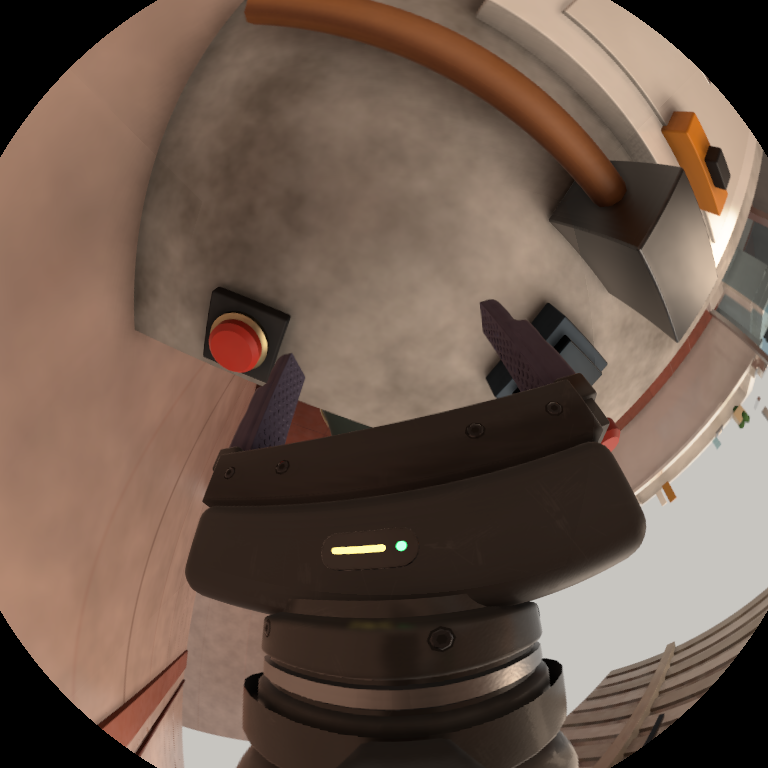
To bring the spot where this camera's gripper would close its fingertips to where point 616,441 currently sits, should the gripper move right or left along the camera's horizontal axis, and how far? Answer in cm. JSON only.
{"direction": "right", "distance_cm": 16.2}

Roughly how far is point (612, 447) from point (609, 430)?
0.02 metres

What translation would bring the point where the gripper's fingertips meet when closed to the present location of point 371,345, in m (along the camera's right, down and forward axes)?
(-0.011, -0.006, 0.061)

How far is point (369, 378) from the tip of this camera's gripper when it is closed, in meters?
0.09

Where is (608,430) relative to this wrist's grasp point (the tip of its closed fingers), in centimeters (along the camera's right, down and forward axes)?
(14.8, 5.6, -1.7)

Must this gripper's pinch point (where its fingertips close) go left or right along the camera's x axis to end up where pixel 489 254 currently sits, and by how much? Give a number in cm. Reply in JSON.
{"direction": "right", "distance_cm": 7.4}

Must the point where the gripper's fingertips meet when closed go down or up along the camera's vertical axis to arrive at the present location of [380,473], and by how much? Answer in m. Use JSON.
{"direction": "down", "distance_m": 0.045}

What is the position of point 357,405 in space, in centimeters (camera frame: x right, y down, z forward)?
(-2.5, 2.0, 25.2)

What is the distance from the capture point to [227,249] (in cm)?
15.5

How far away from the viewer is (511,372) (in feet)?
0.37

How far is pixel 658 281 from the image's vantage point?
3.25 inches

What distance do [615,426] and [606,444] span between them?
1.4cm

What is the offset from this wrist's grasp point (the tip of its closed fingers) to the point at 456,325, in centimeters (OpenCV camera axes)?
(5.5, -2.1, 5.1)

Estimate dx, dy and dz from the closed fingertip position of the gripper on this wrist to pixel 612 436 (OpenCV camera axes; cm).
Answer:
(15.2, 6.0, -1.9)

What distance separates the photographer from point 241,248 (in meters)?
0.16

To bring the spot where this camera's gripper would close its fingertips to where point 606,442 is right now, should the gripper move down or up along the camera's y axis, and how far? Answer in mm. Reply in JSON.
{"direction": "down", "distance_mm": 64}

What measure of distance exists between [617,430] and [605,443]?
1.3 cm

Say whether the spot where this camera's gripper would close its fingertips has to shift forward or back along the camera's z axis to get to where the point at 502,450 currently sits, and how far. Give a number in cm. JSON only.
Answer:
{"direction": "back", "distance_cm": 9.8}

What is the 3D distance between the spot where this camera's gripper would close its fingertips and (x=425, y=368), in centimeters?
8.4

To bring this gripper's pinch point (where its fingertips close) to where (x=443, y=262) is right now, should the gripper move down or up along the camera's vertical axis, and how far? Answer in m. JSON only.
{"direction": "up", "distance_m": 0.060}
